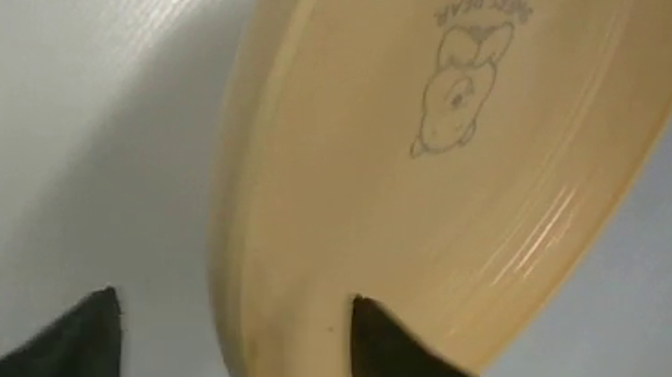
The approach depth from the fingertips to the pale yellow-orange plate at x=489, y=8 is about 2.9 inches.
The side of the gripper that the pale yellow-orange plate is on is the right.
